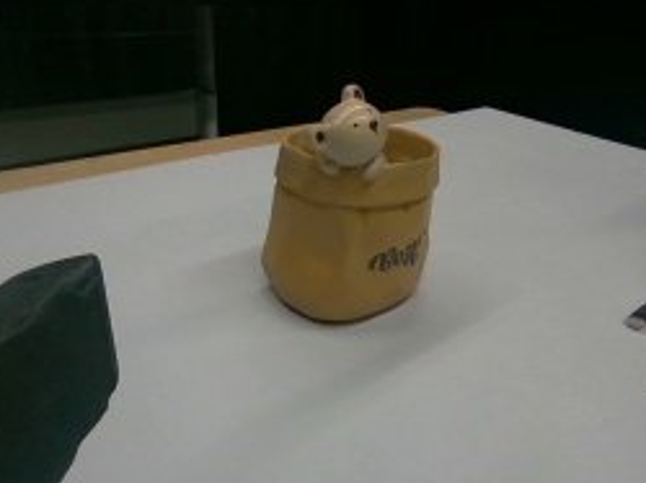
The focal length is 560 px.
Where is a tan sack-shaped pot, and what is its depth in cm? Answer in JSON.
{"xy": [344, 244], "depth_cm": 25.0}
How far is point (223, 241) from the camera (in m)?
0.342
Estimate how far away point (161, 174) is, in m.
0.432
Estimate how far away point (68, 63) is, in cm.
173.2
